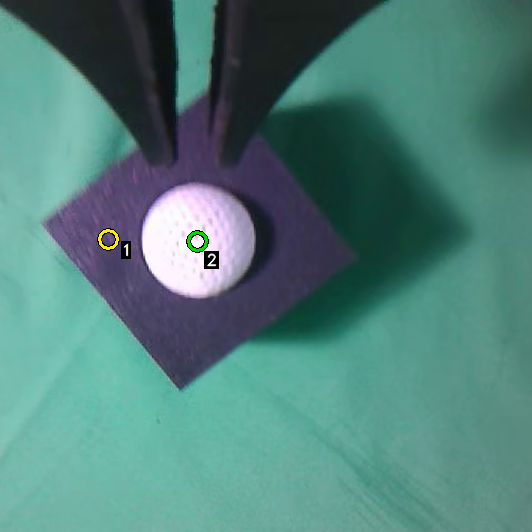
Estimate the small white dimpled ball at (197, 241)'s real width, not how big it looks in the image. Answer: 0.040 meters
